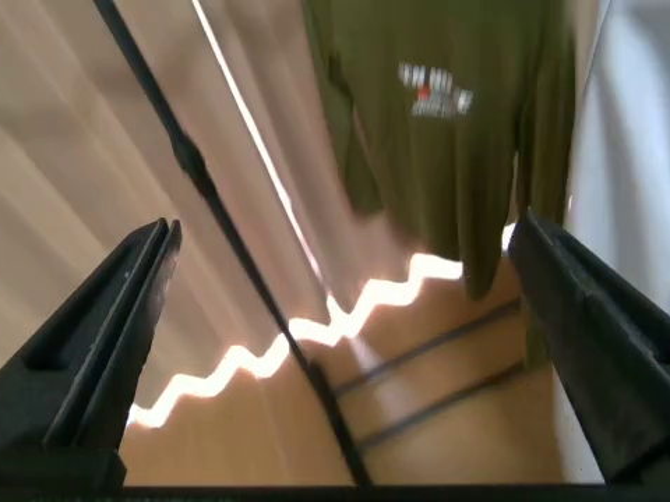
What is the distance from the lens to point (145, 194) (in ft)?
2.685

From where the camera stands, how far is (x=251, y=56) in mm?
730

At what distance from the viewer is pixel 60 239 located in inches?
32.30

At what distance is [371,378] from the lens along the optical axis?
1.111 metres

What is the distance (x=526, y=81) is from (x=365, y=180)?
327 mm

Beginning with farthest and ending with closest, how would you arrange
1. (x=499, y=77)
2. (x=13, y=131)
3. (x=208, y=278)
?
(x=208, y=278) > (x=13, y=131) > (x=499, y=77)

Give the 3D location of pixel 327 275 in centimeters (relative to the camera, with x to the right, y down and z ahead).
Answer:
(-1.9, 5.7, 107.7)

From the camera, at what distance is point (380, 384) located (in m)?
1.100

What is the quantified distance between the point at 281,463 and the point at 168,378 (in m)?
0.367

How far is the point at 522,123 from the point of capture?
1.757ft

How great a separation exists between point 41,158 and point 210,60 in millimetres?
325

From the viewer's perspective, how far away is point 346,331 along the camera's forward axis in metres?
1.183

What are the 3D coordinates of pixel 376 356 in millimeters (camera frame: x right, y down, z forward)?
(101, 262, 1134)

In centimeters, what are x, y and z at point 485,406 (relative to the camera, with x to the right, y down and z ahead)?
(33.3, 34.7, 102.4)

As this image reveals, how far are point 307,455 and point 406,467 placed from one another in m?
0.224

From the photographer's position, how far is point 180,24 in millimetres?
663

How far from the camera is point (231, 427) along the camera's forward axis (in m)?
1.133

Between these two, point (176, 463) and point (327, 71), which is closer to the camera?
point (327, 71)

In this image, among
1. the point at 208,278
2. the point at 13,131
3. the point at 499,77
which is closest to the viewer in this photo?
the point at 499,77

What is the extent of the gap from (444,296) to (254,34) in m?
0.785

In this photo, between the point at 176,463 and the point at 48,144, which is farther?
the point at 176,463

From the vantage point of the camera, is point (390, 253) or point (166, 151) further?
point (390, 253)

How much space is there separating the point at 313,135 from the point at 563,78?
47.4cm
